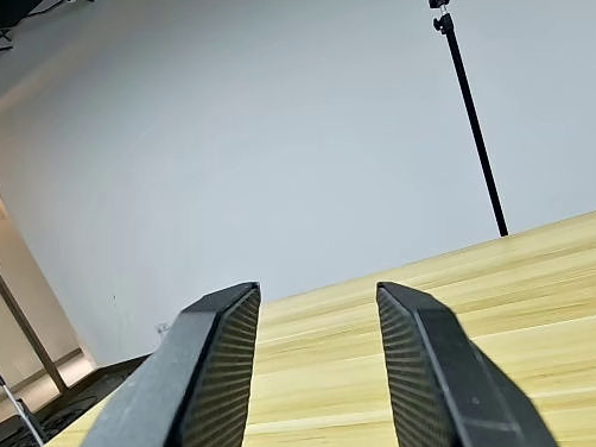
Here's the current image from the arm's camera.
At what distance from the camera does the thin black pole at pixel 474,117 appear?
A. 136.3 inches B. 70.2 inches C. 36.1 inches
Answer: C
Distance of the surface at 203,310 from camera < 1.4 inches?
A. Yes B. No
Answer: B
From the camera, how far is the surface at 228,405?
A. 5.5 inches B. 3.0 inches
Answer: B
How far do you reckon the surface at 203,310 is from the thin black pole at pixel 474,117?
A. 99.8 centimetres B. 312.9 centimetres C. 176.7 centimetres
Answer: A
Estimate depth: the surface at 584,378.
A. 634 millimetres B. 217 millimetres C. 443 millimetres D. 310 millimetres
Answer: D
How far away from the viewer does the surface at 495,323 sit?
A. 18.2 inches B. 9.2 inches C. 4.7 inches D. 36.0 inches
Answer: A
